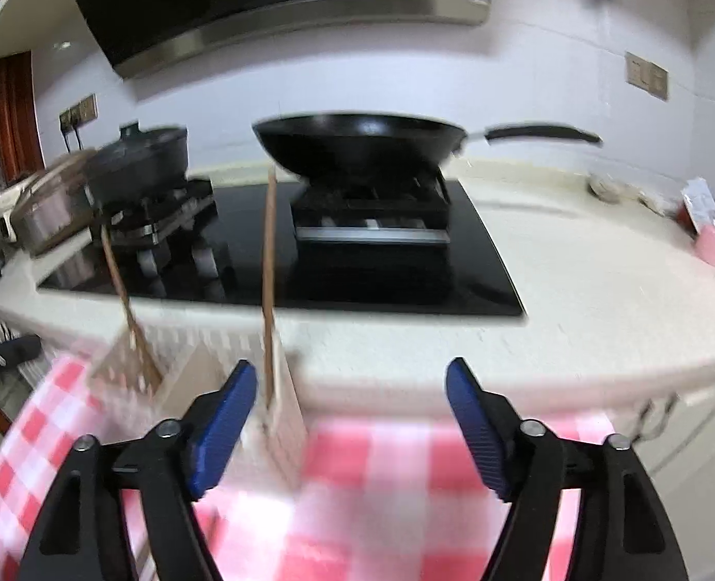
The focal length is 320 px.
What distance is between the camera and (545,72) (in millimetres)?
513

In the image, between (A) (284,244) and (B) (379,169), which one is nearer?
(B) (379,169)

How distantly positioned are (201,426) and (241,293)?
10.51 inches

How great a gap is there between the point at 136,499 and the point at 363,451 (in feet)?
0.81

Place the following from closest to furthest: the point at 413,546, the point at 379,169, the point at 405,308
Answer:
the point at 413,546, the point at 405,308, the point at 379,169

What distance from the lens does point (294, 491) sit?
0.23 metres

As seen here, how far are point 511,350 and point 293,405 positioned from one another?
0.19m

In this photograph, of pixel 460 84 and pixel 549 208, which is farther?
pixel 460 84

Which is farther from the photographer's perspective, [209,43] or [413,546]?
[209,43]

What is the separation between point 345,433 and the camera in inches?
11.65

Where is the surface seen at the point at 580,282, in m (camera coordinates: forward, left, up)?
(0.320, -0.272, 0.009)

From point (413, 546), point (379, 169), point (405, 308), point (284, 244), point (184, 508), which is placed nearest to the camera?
point (184, 508)

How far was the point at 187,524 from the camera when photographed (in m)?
0.04

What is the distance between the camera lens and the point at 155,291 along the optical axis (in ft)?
1.12

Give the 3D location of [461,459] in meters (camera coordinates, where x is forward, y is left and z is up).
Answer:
(0.260, -0.098, -0.160)

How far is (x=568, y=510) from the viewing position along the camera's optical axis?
191 mm

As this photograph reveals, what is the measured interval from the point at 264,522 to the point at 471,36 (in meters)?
0.88

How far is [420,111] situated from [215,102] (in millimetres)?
515

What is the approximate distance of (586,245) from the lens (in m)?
0.40

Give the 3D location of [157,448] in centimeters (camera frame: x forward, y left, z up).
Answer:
(6.3, 5.2, -4.1)

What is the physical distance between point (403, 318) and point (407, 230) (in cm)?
15.4

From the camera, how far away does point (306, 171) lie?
1.210 ft

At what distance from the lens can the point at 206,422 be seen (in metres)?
0.08
